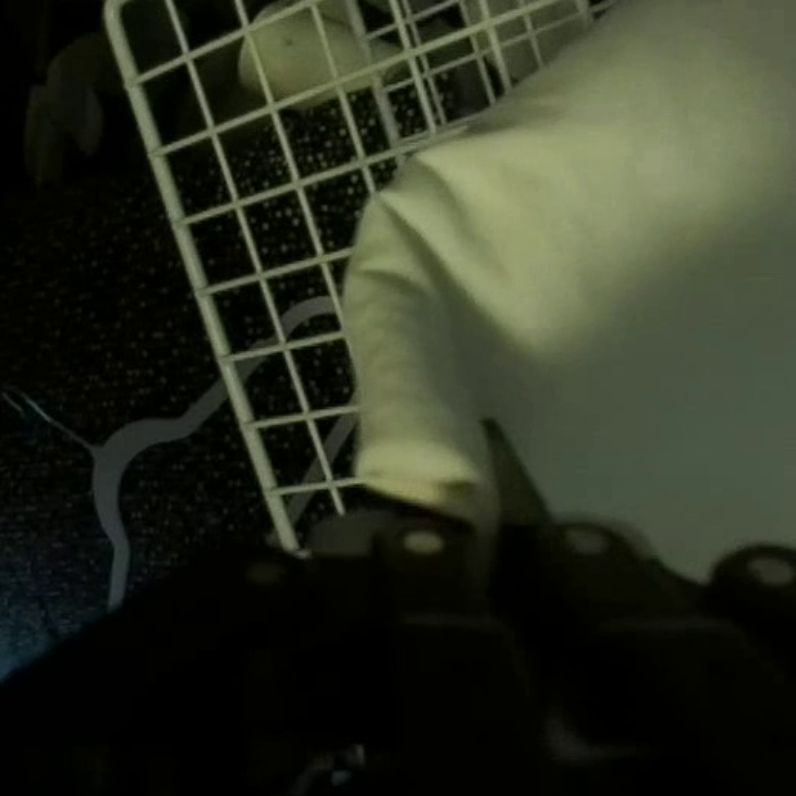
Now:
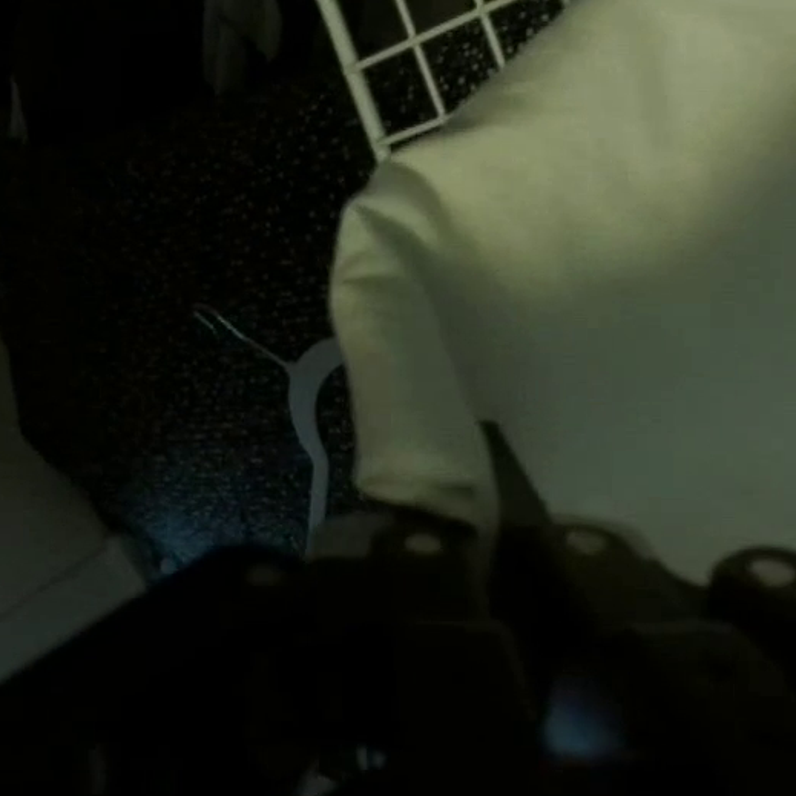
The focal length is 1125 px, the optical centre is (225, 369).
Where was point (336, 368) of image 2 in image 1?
[140, 452]
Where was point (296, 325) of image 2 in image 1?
[103, 409]
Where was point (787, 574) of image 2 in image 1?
on the gripper
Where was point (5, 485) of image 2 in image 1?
out of view
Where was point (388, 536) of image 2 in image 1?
on the gripper
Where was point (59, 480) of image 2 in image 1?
out of view
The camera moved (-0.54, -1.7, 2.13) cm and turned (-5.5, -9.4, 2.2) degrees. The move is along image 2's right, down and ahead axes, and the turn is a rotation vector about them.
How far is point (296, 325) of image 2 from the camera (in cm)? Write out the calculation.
Match in image 1: (103, 409)
Lens distortion: small
Without the rotation = (103, 409) rotated by (5.5, 9.4, -2.2) degrees = (288, 302)
Shift in y = 302 - 325 = -23 px
Pixels from centre = 302 - 369 = -67 px
Depth = (focal length * move down - pixels from centre * move ahead) / shift = (1125 * (-1.7) - (-67) * 2.13) / (-23) = (-1912.5 - (-142.71)) / (-23) = -1769.79 / (-23) = 76.9 cm
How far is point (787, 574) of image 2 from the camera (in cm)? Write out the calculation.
Match in image 1: it moves with the camera, so can't triangulate
Estimated depth: about 11.8 cm
